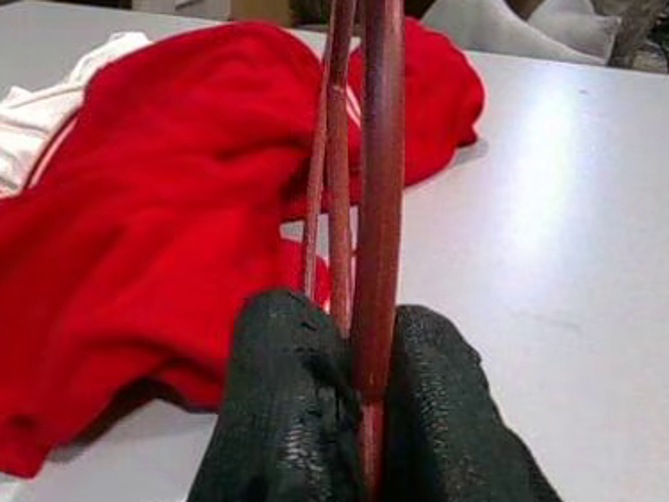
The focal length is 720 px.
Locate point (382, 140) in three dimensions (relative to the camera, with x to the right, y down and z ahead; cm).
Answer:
(0.5, -1.1, 7.2)

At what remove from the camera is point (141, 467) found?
0.247m

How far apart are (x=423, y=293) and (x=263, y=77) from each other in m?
0.153

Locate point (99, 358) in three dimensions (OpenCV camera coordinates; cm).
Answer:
(-8.1, 3.7, 24.2)

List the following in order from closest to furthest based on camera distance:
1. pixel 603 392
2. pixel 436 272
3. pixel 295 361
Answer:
1. pixel 295 361
2. pixel 603 392
3. pixel 436 272

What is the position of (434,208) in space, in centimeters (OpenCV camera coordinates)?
(5.9, -2.5, 43.9)

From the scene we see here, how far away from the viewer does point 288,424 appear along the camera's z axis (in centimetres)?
6.4

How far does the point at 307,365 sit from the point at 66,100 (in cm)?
39.9

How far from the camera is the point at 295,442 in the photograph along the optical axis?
0.062m

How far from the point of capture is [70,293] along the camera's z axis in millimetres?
262

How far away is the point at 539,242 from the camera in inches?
16.04

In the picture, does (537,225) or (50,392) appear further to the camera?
(537,225)

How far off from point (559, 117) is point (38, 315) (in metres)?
0.462

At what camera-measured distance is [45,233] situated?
0.273 m

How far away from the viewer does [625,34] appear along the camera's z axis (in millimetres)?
1338

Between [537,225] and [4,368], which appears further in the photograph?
[537,225]

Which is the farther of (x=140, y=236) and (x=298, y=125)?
(x=298, y=125)

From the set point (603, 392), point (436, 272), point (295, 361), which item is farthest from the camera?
point (436, 272)

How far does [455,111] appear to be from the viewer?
505mm

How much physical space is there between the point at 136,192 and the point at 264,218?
73 millimetres

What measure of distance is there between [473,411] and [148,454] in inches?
8.11

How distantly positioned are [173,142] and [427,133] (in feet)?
0.653

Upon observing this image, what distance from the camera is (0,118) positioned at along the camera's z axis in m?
0.406
